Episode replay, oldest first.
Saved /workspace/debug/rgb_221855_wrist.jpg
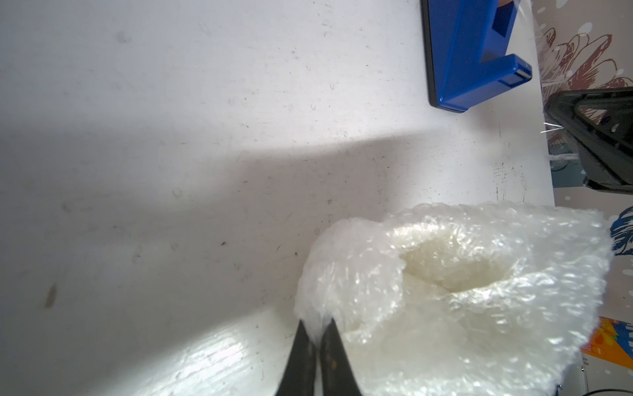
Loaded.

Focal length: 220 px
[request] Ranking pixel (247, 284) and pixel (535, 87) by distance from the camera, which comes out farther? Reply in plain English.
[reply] I'd go with pixel (535, 87).
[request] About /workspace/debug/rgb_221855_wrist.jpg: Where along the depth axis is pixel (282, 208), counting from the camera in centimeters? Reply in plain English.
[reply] About 13.4cm.
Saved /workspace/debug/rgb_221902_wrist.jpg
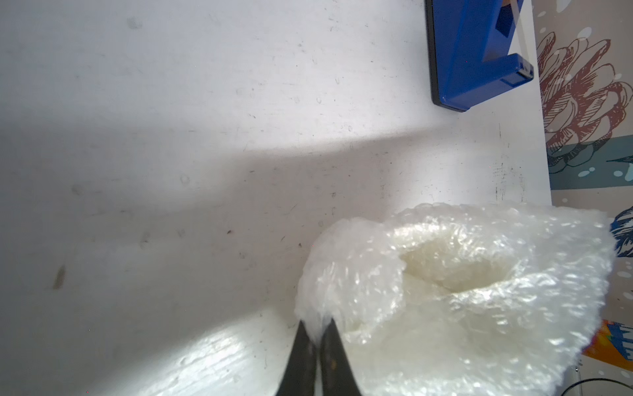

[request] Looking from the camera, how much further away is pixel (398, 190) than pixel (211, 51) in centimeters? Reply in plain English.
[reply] Roughly 7.7cm farther from the camera.
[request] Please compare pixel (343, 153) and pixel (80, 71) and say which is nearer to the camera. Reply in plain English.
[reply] Looks like pixel (80, 71).
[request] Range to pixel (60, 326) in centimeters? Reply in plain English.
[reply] The camera is 8.4cm from pixel (60, 326).
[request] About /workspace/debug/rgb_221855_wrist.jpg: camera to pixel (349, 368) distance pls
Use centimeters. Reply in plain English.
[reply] Looks like 6.5cm.
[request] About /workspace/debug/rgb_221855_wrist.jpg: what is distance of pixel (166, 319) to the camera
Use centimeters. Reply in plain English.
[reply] It's 10.3cm away.
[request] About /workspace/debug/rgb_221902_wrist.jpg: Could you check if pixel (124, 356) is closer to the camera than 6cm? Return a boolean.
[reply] false
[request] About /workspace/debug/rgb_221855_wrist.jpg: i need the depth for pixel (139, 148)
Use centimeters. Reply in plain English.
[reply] Looks like 10.0cm.
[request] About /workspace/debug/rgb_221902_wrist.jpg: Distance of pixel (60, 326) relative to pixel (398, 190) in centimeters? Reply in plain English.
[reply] Looks like 20.7cm.
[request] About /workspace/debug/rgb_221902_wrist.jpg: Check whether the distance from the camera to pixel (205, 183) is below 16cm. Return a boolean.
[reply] true
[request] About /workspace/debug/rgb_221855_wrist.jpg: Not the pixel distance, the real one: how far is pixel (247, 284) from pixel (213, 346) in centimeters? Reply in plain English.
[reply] Approximately 3.2cm.
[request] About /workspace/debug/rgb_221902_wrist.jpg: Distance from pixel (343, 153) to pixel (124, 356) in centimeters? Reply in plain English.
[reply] Somewhere around 15.2cm.
